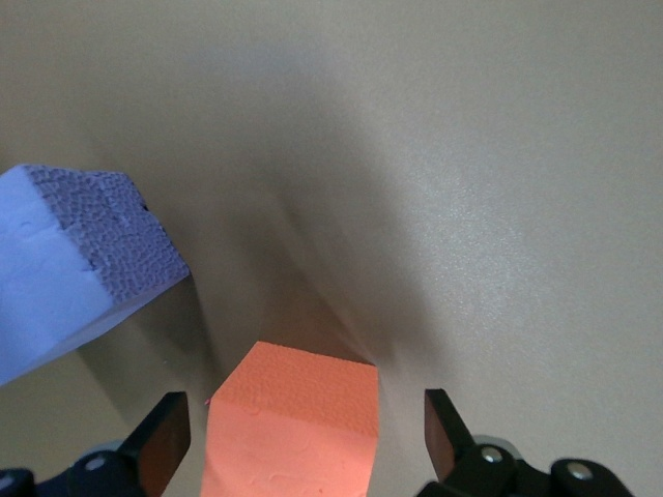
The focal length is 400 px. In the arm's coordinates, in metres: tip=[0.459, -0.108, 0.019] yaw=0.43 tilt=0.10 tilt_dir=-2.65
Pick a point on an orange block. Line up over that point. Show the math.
Orange block: pixel (292, 429)
Spot straight below the gripper: (307, 396)
Gap right in the image ≈ 0.000 m
Gap up in the image ≈ 0.005 m, ignoring height (the point only appears below the landing spot because of the viewpoint)
Image right, in the arm's axes = (cos(yaw), sin(yaw)) = (cos(0.43), sin(0.43)) = (0.909, 0.417)
Image up, in the arm's axes = (-sin(yaw), cos(yaw)) = (-0.417, 0.909)
Move = gap right × image right + gap up × image up = 0.000 × (0.909, 0.417) + 0.005 × (-0.417, 0.909) = (-0.002, 0.005) m
Target = tip + move = (0.459, -0.108) + (-0.002, 0.005) = (0.457, -0.103) m
Length of the move = √((-0.002)² + 0.005²) = 0.005 m
Already lined up (within 0.02 m)? 0.005 < 0.02, so yes
